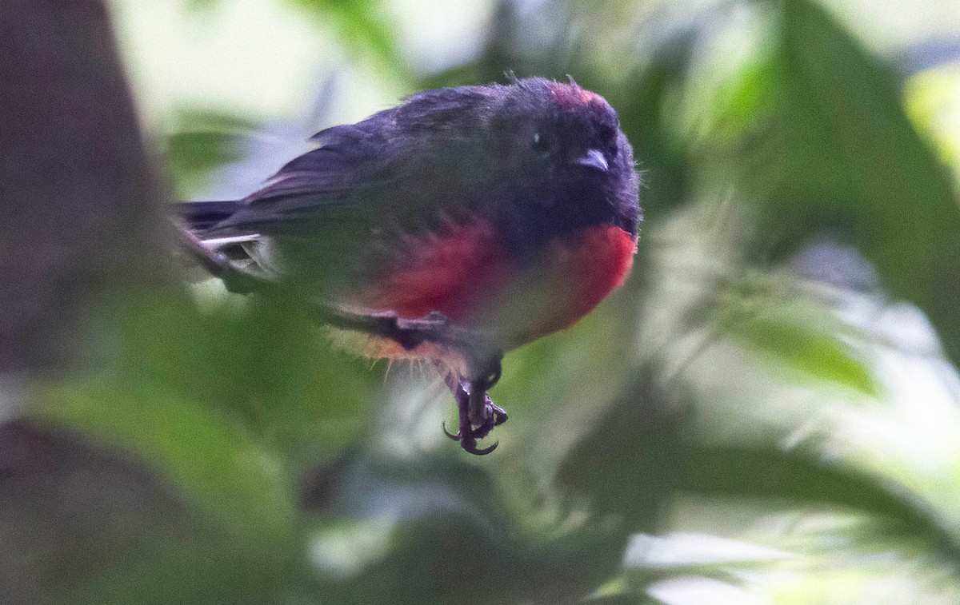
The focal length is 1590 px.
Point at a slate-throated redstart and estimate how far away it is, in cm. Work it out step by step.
Position in the image: (453, 216)
Edges: (200, 235), (638, 201)
Span in pixels = √((638 − 200)² + (235 − 201)²) = 439 px
True span ≈ 7.3 cm
Depth = focal length × true span ÷ span in pixels = 1590 × 7.3 ÷ 439 = 26.4 cm
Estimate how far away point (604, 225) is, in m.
0.28
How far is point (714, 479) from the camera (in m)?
0.18
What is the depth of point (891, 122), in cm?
20.6
